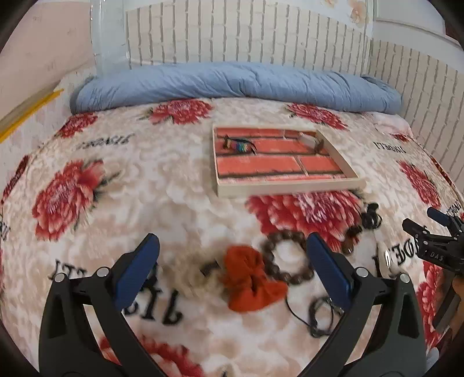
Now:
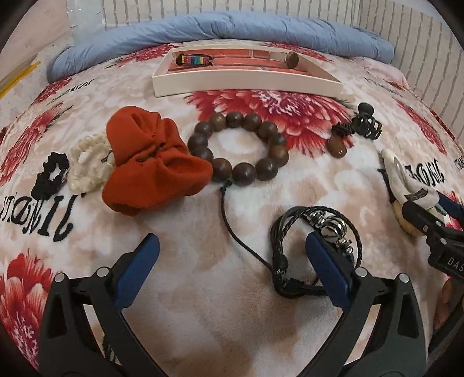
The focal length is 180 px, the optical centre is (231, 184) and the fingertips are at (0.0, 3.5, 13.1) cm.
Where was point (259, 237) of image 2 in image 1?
[304, 312]
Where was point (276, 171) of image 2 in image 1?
[313, 276]
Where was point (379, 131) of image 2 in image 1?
[379, 223]
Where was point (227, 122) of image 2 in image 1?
[283, 237]
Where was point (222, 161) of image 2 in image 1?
[286, 274]
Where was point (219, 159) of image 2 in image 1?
[284, 273]
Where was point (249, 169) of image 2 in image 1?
[300, 277]
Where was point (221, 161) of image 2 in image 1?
[285, 274]
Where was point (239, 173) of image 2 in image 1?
[295, 280]
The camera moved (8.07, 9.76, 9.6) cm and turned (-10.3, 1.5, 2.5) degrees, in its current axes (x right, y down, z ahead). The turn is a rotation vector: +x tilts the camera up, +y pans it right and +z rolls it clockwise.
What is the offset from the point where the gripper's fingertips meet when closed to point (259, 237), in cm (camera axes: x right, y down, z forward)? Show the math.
Match in image 1: (304, 312)
Lens distortion: too large to triangulate
Depth by eye ≈ 11.8 cm
Right of the camera = (x - centre x) * depth / focal length = (259 - 231) * 11.8 / 180 = 1.8 cm
Down from the camera = (y - centre y) * depth / focal length = (237 - 184) * 11.8 / 180 = 3.5 cm
From the fingertips = (right, down, depth) - fingertips = (1.8, 3.5, 11.8) - (0.0, 3.5, 13.1) = (1.8, 0.0, -1.3) cm
Between the fingers? yes
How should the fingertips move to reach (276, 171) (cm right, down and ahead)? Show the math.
Match in image 1: (313, 276)
Lens distortion: too large to triangulate
Depth by eye ≈ 14.3 cm
Right of the camera = (x - centre x) * depth / focal length = (276 - 231) * 14.3 / 180 = 3.6 cm
Down from the camera = (y - centre y) * depth / focal length = (171 - 184) * 14.3 / 180 = -1.0 cm
From the fingertips = (right, down, depth) - fingertips = (3.6, -1.0, 14.3) - (0.0, 3.5, 13.1) = (3.6, -4.5, 1.2) cm
Between the fingers? no
